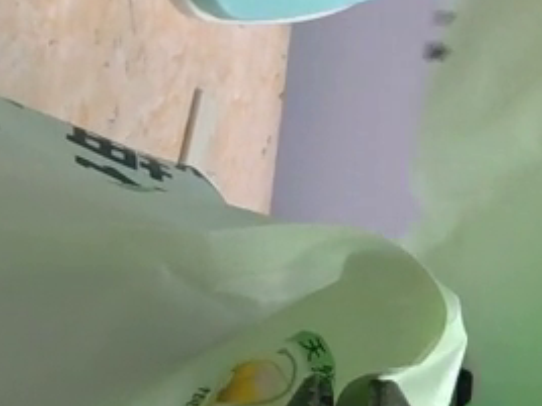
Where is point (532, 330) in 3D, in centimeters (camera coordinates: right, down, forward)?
(5.9, 2.9, 19.0)

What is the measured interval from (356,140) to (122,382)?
2.619 feet

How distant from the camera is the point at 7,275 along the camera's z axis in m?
0.16

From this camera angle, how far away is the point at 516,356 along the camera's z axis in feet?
0.63

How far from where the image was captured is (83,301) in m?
0.16

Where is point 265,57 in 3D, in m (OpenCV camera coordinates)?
(-0.003, -0.130, 0.811)

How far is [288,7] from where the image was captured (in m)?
0.43

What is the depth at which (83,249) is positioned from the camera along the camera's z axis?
0.532ft

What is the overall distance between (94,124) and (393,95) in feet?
1.60

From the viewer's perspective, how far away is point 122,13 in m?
0.51

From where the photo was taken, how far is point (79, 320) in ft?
0.53

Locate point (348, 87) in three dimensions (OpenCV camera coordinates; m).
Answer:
(0.084, -0.120, 0.936)

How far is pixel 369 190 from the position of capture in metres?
0.96

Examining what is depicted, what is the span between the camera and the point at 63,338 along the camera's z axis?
0.16 meters
